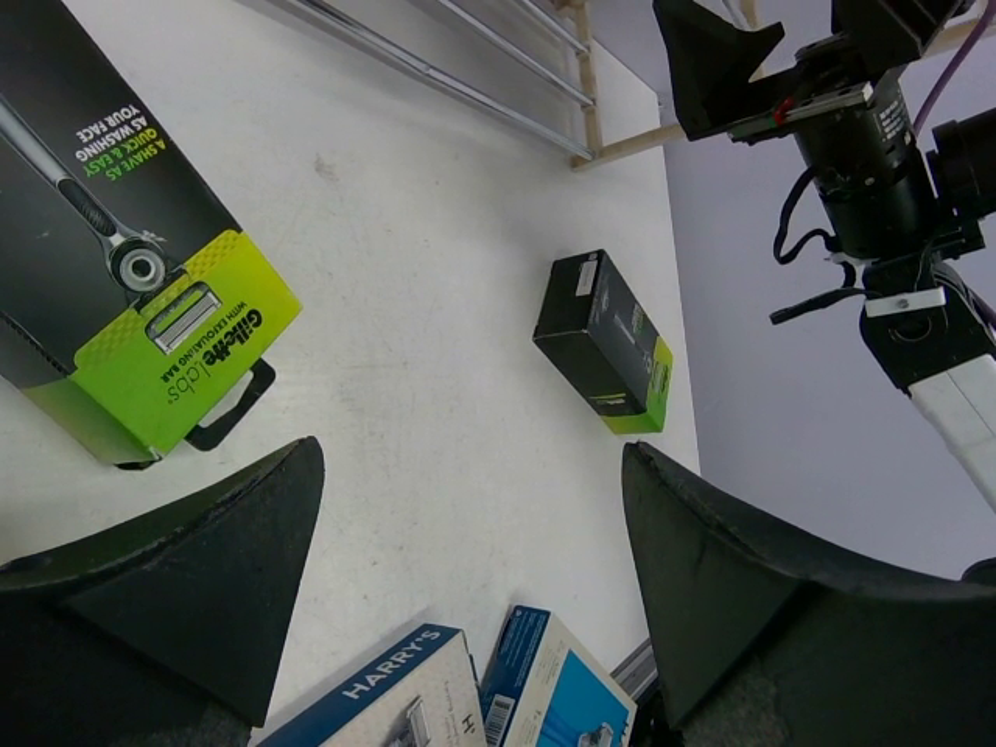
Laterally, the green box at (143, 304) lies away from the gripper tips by 13.3cm left.
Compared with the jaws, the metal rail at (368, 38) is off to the left.
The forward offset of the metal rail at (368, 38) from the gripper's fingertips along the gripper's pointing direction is 34.7cm.
